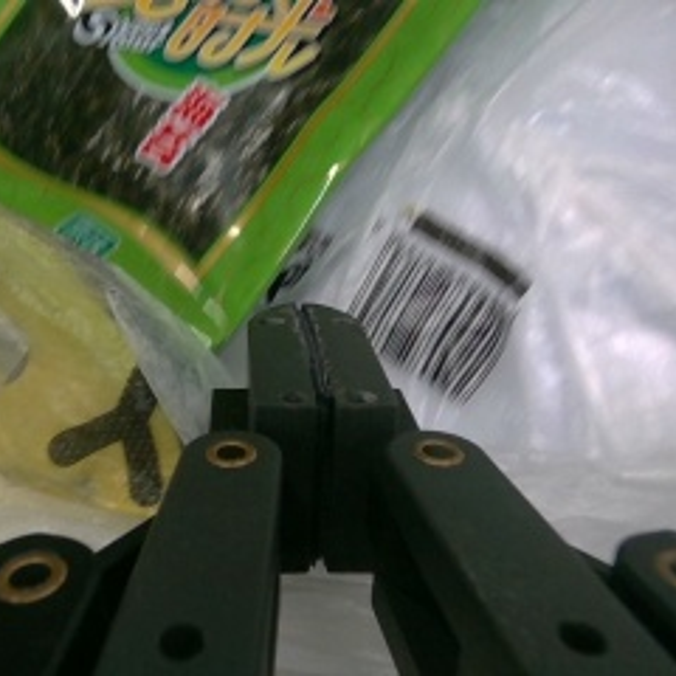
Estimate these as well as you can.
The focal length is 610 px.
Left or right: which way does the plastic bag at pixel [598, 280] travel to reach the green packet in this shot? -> left
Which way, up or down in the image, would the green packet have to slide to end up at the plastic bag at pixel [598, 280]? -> down
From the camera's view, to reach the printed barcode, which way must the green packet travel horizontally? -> right
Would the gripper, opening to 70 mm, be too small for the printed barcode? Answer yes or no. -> no
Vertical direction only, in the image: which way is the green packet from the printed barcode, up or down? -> up
